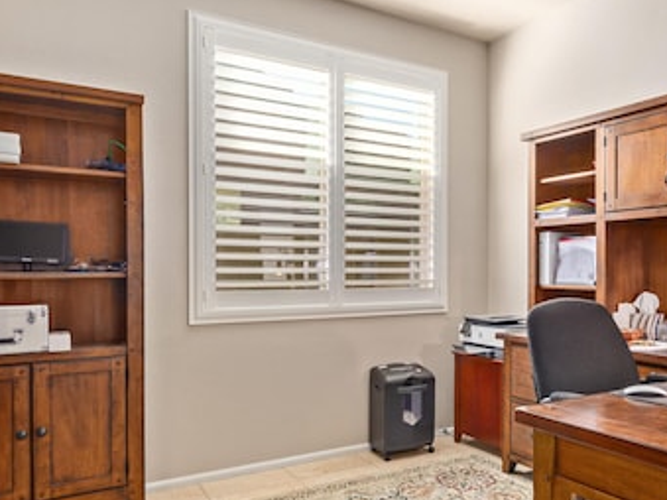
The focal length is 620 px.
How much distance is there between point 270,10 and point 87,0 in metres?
0.96

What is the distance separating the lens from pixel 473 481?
3282 mm

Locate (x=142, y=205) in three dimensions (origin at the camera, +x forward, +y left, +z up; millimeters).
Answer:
(3112, 870, 203)

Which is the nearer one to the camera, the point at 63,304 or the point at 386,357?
the point at 63,304

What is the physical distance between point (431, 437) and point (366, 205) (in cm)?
156

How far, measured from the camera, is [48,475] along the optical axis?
116 inches

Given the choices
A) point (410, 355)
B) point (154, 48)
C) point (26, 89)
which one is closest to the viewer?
point (26, 89)

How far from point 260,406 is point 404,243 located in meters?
1.42

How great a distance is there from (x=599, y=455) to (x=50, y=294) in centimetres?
282

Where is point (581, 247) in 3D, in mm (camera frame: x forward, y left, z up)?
(3481, -1478, 19)

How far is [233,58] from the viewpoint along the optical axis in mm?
3723

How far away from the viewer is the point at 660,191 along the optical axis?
285 cm

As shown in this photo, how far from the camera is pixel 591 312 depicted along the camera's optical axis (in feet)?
8.04

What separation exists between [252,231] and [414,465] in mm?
1684

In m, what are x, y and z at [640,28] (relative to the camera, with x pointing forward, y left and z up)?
(3.35, -1.77, 1.28)

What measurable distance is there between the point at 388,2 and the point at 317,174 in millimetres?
1199

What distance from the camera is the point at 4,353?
9.56 ft

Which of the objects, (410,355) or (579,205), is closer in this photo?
(579,205)

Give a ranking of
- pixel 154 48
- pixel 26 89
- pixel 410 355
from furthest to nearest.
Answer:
pixel 410 355
pixel 154 48
pixel 26 89

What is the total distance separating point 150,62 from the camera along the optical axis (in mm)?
3543

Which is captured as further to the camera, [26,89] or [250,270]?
[250,270]

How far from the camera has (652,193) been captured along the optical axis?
290 cm

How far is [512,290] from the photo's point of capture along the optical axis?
4.24 meters
